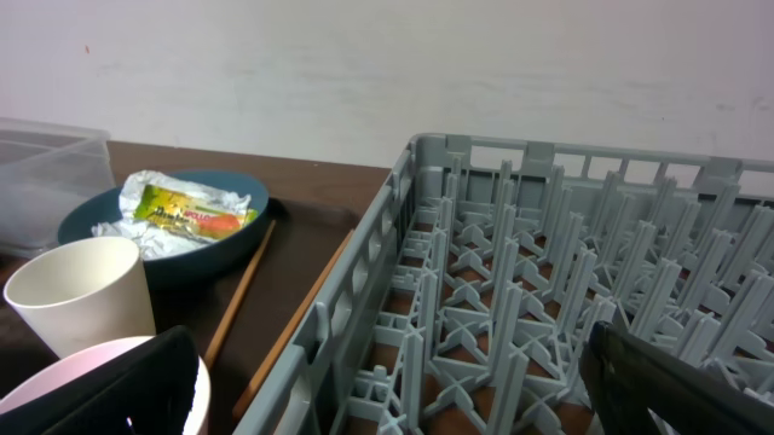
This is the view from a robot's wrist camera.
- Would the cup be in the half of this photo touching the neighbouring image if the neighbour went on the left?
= yes
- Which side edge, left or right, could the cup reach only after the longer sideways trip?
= right
